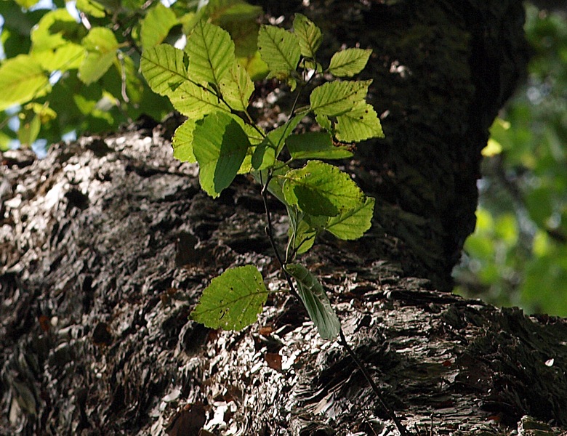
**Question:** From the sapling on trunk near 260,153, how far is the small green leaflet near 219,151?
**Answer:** 1.3 in

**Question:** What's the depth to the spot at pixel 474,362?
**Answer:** 31.1 in

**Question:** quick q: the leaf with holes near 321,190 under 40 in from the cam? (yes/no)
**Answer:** yes

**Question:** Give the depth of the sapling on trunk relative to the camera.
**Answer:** 27.9 in

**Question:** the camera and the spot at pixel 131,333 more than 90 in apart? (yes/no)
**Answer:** no

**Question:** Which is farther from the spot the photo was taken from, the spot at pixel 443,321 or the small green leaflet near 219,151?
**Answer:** the spot at pixel 443,321

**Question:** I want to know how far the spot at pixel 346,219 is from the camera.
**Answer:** 30.3 in

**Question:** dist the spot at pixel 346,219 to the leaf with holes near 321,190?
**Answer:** 1.9 in

